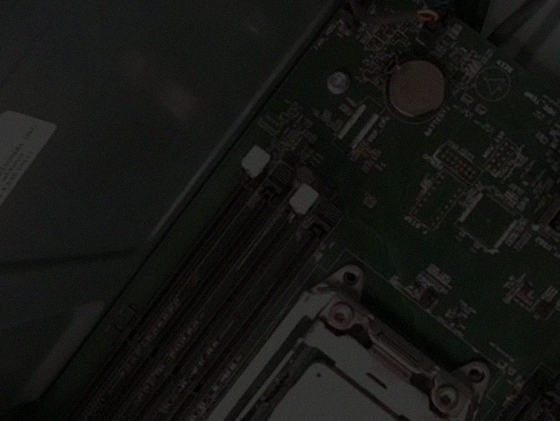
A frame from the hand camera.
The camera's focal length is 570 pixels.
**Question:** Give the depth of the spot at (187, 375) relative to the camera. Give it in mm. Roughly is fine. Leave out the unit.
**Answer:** 209

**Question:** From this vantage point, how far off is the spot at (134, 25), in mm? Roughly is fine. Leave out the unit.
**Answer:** 110

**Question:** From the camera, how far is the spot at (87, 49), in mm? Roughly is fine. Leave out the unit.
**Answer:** 102

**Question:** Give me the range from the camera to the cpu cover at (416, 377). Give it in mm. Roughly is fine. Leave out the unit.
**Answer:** 195

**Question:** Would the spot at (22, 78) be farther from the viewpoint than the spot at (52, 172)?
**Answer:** no

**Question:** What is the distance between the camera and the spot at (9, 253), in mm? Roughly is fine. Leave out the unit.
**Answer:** 128

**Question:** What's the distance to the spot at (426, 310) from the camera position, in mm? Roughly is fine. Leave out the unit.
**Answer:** 199

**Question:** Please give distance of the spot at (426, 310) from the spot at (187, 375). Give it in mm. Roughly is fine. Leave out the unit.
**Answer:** 90

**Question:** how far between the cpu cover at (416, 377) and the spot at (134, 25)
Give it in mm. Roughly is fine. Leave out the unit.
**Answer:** 146

